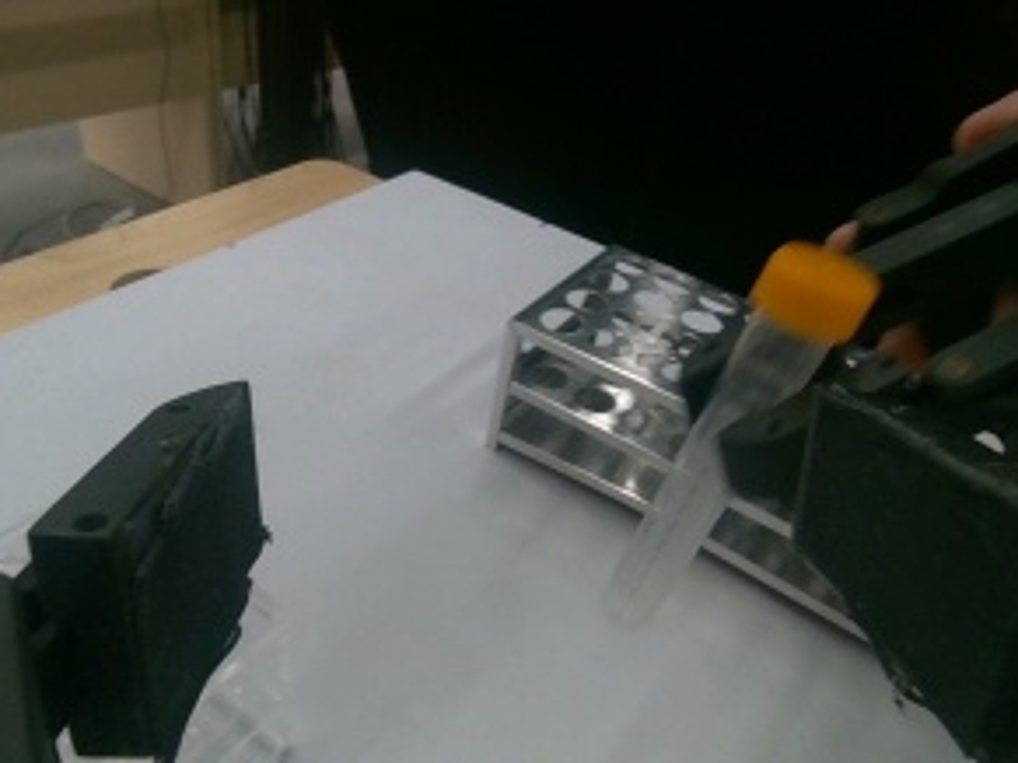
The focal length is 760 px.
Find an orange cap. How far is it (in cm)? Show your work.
Position in the image: (813, 292)
Endpoints: (764, 267), (861, 315)
Span in pixels = sqrt((861 - 764)^2 + (315 - 267)^2) = 108 px
Real span: about 2.0 cm
Depth = focal length * real span / span in pixels = 760 * 2.0 / 108 = 14.1 cm
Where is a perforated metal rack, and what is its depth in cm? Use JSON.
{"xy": [592, 418], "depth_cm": 32.6}
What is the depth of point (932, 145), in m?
0.845
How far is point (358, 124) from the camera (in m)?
1.544
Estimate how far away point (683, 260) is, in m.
1.152
